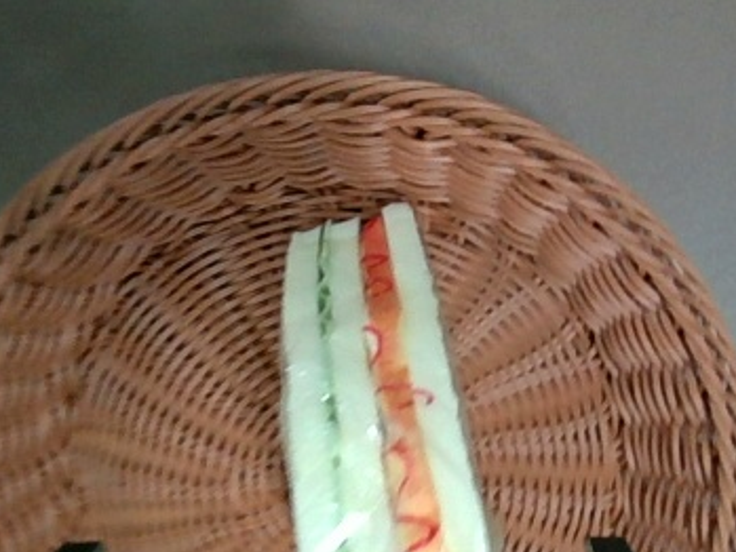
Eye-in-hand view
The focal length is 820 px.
From the viewpoint of this photo, the basket seen at x=597, y=289 is 11.3 in away.
From the viewpoint of this photo, the sandwich seen at x=380, y=432 is 9.0 in away.
From the viewpoint of this photo, the surface at x=450, y=285 is 12.1 in away.
From the viewpoint of this photo, the surface at x=349, y=125 is 10.7 in away.
